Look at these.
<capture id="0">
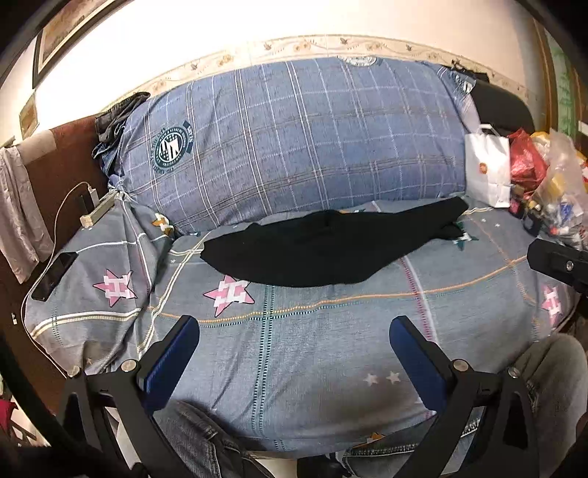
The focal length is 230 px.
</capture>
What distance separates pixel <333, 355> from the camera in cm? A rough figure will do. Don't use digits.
twenty-seven centimetres
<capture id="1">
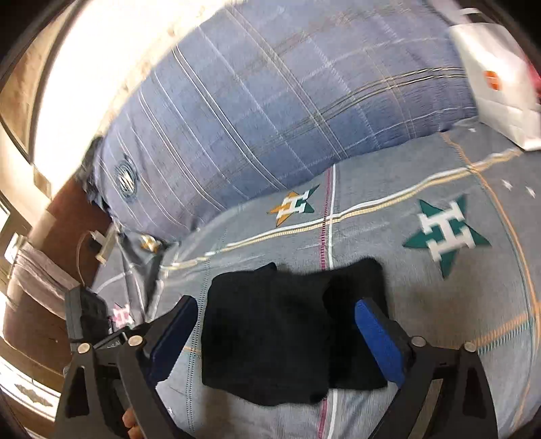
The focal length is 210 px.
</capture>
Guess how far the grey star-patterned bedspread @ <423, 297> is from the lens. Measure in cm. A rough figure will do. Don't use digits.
sixteen centimetres
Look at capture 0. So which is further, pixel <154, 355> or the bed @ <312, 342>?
the bed @ <312, 342>
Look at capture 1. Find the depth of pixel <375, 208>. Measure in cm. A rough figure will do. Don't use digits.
twenty-five centimetres
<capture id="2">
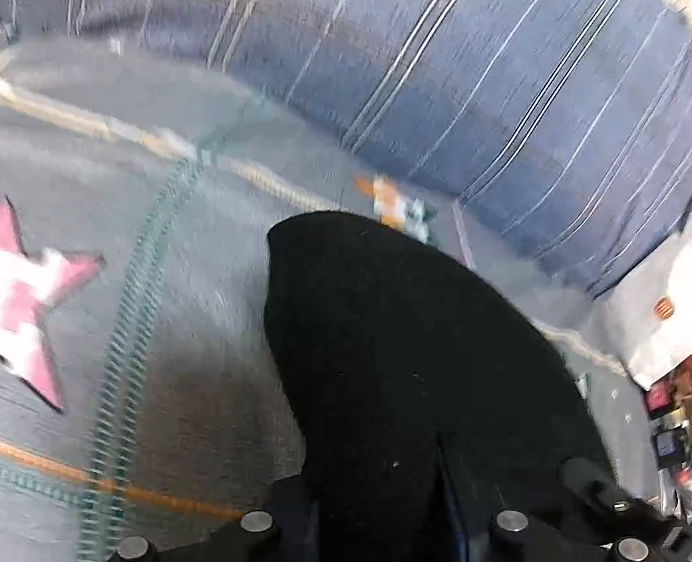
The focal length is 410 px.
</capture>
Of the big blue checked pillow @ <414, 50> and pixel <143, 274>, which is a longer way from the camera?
the big blue checked pillow @ <414, 50>
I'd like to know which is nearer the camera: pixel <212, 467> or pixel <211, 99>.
pixel <212, 467>
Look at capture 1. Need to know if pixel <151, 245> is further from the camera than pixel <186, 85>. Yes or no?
yes
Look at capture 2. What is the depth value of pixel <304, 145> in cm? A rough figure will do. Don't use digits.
thirty-four centimetres
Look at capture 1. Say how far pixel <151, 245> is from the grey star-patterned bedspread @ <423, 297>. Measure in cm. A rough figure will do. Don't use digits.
seventy-one centimetres
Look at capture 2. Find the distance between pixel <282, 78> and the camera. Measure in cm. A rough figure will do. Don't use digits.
thirty-five centimetres
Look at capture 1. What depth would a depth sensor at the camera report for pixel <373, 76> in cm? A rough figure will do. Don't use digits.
twenty-five centimetres
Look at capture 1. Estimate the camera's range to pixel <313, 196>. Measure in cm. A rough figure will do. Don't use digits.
thirty-five centimetres
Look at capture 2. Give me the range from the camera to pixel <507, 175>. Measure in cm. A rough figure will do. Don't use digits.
forty-four centimetres
